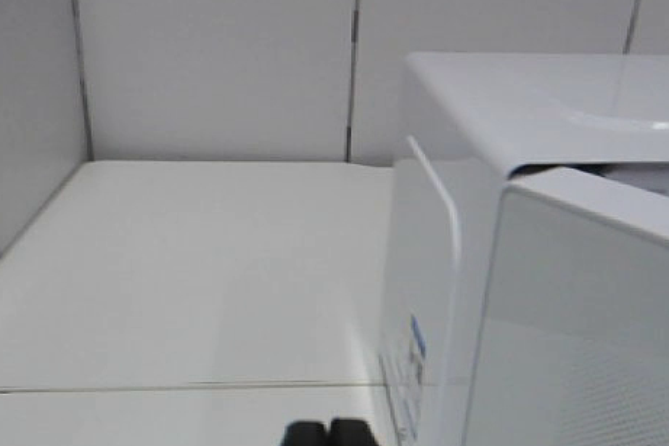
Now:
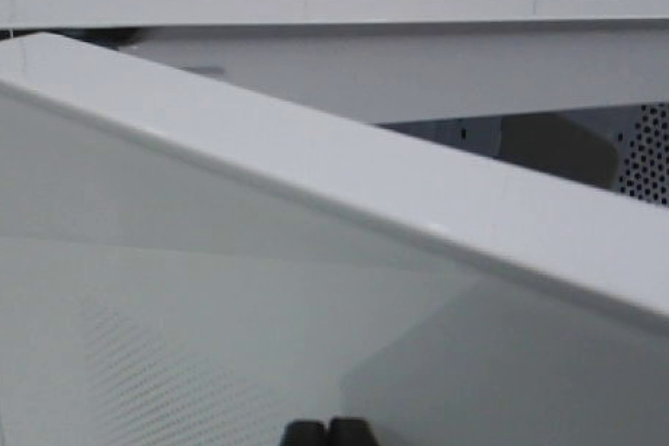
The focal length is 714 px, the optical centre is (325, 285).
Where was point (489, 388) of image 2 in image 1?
out of view
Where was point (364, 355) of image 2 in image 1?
out of view
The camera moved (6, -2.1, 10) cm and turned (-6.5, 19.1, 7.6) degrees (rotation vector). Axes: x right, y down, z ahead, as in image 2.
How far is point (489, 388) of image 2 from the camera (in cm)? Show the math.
Match in image 1: out of view, so can't triangulate
Depth ≈ 10.6 cm
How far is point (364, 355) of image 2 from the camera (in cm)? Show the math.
Match in image 1: out of view, so can't triangulate
Depth ≈ 11.8 cm
